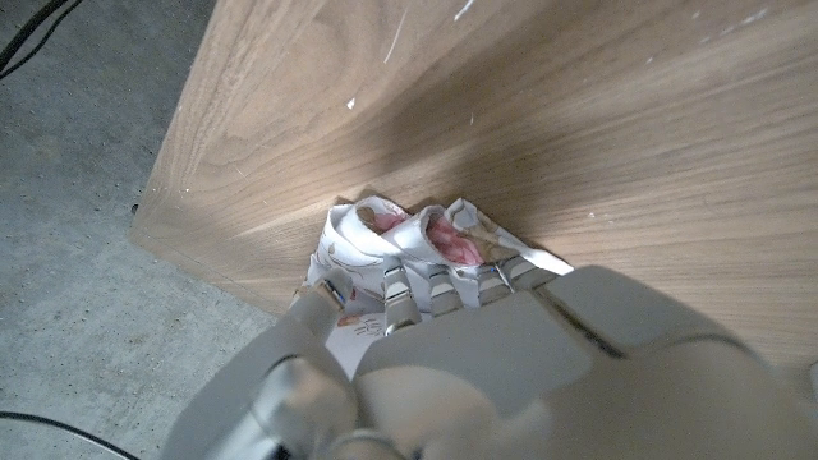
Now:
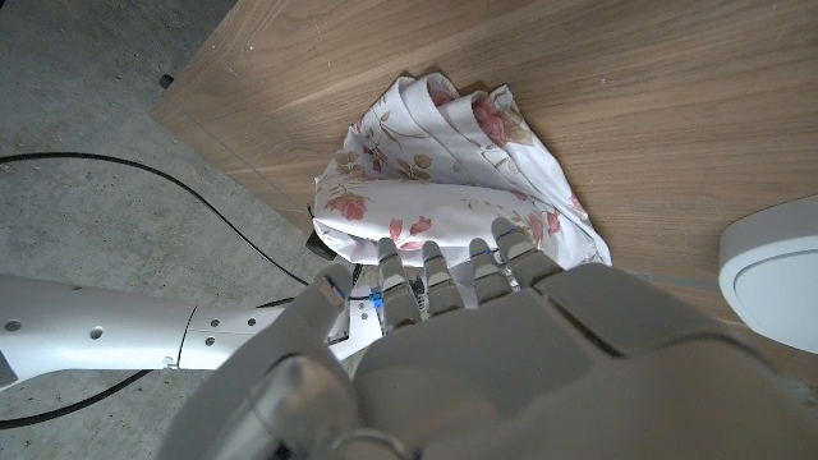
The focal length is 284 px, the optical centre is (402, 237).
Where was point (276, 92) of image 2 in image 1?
[226, 224]
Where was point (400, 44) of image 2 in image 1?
[330, 183]
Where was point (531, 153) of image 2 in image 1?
hidden
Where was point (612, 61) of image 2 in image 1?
[599, 196]
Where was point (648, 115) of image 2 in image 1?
[668, 251]
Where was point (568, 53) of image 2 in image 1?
[534, 188]
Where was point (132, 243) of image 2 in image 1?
[102, 381]
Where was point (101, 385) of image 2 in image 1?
out of view
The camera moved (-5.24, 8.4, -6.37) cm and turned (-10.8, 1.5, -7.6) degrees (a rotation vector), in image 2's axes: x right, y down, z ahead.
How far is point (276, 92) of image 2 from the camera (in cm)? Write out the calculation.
In image 1: (226, 224)
Lens distortion: small, but non-square pixels can throw off triangulation
Depth ≈ 44.2 cm
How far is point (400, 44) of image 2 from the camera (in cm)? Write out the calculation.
In image 1: (330, 183)
Lens distortion: small, but non-square pixels can throw off triangulation
Depth ≈ 27.4 cm
